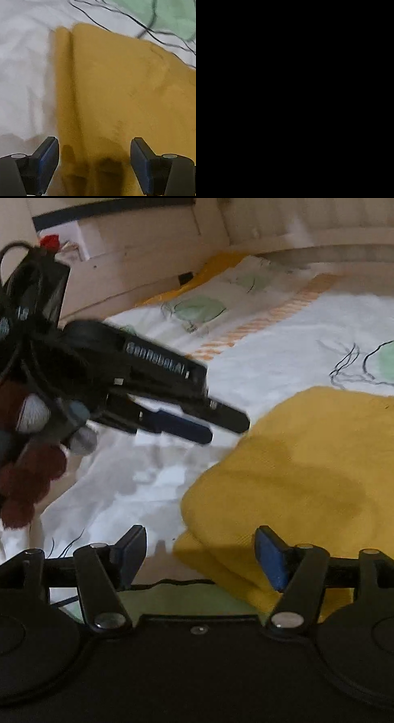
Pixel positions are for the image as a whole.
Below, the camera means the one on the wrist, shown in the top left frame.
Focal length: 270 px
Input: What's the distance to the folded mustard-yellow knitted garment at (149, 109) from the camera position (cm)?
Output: Roughly 27.2 centimeters from the viewpoint.
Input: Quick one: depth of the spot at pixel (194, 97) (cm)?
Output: Estimated at 32.3 centimeters.
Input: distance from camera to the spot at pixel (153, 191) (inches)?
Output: The camera is 4.1 inches from the spot at pixel (153, 191).
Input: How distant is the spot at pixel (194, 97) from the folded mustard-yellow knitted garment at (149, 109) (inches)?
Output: Close to 3.5 inches.
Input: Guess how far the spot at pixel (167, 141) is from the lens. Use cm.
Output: The camera is 25.9 centimeters from the spot at pixel (167, 141).
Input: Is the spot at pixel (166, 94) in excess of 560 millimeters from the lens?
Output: No.
